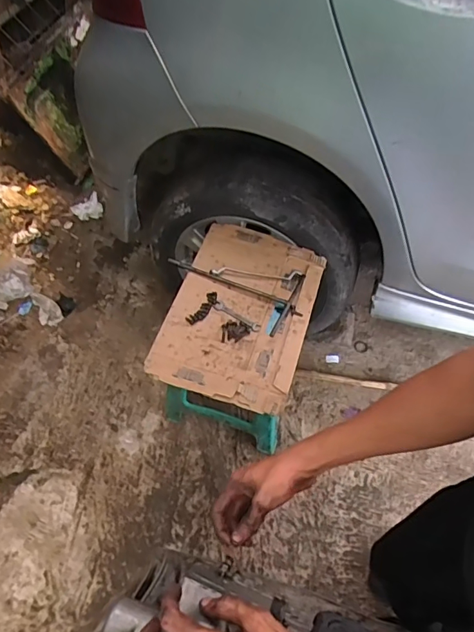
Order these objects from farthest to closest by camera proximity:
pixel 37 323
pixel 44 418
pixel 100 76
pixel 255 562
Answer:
pixel 37 323 → pixel 44 418 → pixel 255 562 → pixel 100 76

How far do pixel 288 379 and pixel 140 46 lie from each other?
27.08 inches

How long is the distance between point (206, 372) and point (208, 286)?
201 millimetres

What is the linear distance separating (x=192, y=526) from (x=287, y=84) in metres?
1.02

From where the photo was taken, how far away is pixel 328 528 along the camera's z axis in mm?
1206

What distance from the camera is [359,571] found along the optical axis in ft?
3.79

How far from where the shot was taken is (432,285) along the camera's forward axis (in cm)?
107.1

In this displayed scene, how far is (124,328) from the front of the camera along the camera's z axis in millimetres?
1453

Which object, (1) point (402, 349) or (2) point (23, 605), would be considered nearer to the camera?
(2) point (23, 605)

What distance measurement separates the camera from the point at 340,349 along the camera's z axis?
4.778 feet

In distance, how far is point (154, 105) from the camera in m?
0.97

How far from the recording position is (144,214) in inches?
64.43

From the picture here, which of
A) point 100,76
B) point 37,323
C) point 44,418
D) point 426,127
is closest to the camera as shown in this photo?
point 426,127

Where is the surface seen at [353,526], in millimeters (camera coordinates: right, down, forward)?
(296, 538, 1207)

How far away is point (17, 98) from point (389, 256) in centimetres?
119.1

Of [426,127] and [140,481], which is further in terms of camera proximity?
[140,481]

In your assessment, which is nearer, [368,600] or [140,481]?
[368,600]

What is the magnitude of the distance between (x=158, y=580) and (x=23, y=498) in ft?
2.26

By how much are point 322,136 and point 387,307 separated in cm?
47.1

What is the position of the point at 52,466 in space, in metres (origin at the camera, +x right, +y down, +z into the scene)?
(-0.483, 0.395, 1.239)

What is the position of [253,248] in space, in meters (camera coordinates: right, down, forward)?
(0.038, -0.156, 1.084)

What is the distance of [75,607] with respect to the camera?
3.568 ft

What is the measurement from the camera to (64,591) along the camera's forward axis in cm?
110.2
